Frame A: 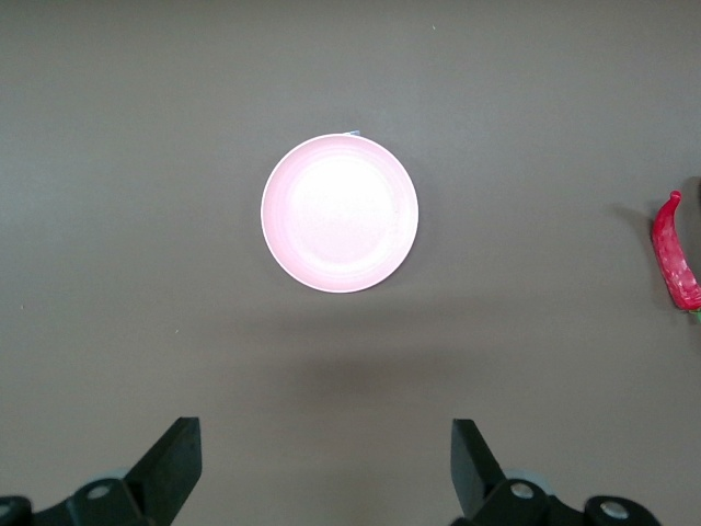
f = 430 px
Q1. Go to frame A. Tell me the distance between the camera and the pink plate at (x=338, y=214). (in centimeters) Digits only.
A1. 54.6

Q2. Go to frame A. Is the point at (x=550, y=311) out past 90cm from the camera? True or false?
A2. false

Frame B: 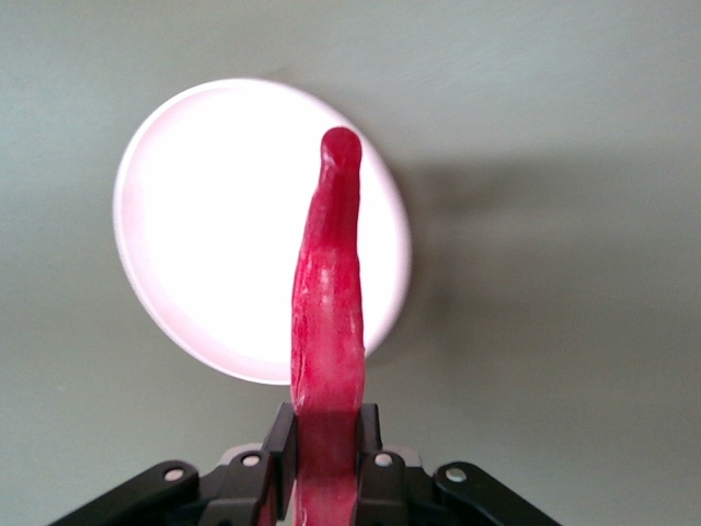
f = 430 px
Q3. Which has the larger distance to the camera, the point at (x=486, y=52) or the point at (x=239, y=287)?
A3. point at (x=239, y=287)

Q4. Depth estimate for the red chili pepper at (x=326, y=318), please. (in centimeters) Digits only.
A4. 13.7

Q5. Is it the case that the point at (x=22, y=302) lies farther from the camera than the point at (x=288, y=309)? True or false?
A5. true

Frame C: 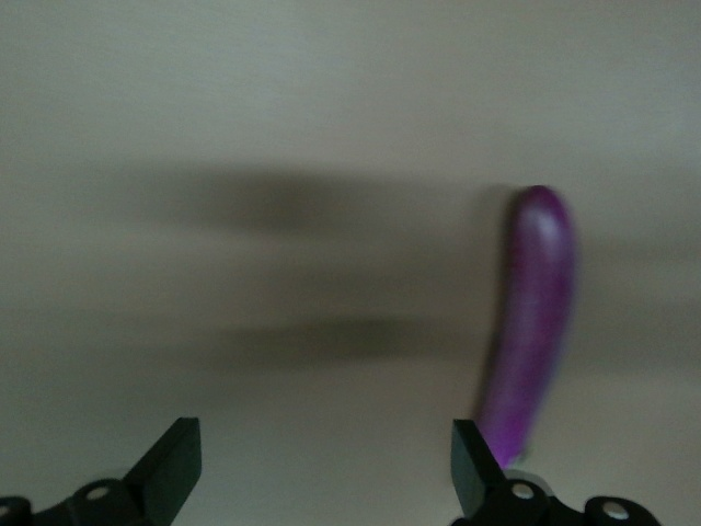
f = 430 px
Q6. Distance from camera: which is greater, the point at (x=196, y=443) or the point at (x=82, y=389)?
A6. point at (x=82, y=389)

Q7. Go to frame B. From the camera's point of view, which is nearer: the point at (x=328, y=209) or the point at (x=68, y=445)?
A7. point at (x=328, y=209)

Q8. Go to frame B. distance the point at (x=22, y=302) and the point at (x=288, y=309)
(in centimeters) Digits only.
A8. 26.4

